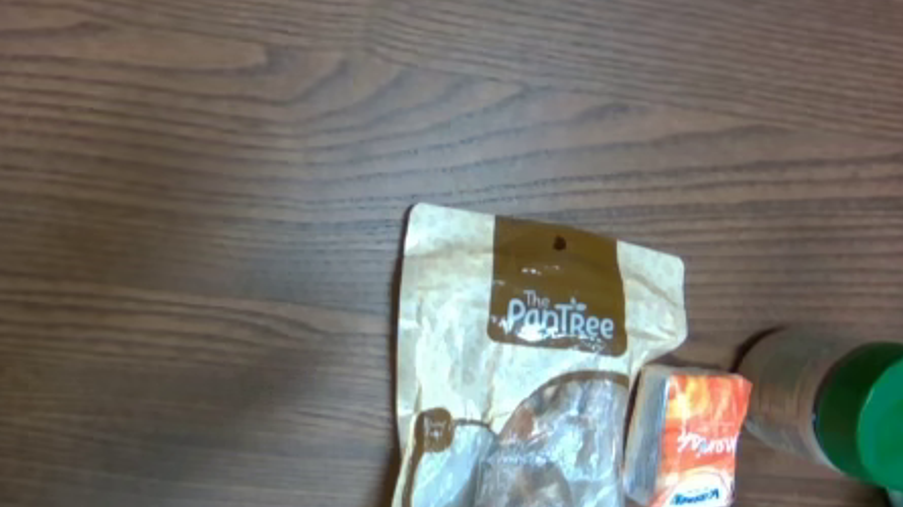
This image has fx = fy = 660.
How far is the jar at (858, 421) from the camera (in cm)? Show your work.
Actual size ≈ 6.2 cm
Endpoints: (849, 476), (873, 344)
Size in pixels = √((873 - 849)² + (476 - 344)²) = 134 px
Depth = focal length · actual size / size in pixels = 660 · 6.2 / 134 = 30.5 cm
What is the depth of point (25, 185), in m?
0.31
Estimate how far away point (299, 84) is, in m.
0.32
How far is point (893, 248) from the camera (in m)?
0.37
